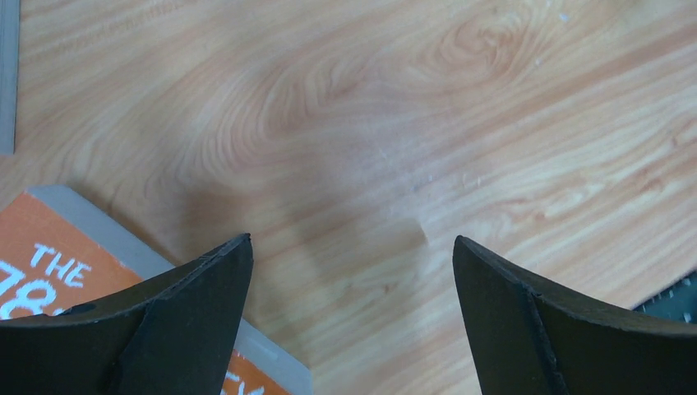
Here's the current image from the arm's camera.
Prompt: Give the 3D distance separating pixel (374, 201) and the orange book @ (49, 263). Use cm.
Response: Straight line: 12.3 centimetres.

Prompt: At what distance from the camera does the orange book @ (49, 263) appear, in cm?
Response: I'd say 11.8 centimetres.

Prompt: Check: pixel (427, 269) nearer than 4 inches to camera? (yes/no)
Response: No.

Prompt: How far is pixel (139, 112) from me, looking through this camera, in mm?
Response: I'd estimate 143 millimetres.

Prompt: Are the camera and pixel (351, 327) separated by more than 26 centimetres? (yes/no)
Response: No.

